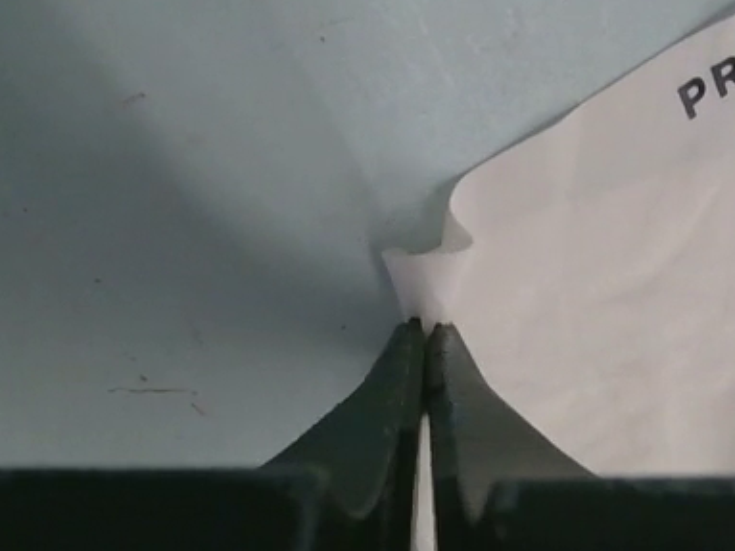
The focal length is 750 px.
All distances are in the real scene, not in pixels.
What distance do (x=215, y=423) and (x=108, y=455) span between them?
0.021 metres

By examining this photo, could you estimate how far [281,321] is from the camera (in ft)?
0.480

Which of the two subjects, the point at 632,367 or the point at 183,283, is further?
the point at 632,367

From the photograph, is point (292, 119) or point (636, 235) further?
point (636, 235)

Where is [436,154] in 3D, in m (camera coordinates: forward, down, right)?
(0.140, -0.023, 0.013)

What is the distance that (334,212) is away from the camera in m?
0.140

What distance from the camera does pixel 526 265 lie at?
15.2 cm

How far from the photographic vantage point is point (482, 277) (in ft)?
0.496

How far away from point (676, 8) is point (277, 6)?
0.076 m

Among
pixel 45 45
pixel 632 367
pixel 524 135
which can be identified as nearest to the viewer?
pixel 45 45

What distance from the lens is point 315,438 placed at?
90 millimetres

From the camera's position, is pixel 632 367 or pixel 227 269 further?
pixel 632 367

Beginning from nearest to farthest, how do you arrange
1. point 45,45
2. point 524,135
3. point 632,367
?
1. point 45,45
2. point 524,135
3. point 632,367

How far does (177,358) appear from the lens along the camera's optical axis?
145 millimetres

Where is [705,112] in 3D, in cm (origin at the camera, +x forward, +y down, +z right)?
(14.7, -3.4, 7.0)

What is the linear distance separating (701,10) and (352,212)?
7.9 cm

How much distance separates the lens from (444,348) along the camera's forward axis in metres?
0.125

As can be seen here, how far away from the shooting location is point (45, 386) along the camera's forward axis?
0.143m

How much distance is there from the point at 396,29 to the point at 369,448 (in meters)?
0.077

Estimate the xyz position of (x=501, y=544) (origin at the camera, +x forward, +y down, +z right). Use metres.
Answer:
(0.033, 0.012, 0.006)

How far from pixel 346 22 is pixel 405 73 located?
0.046ft

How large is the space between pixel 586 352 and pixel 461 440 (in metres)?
0.085

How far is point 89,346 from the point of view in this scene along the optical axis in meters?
0.141
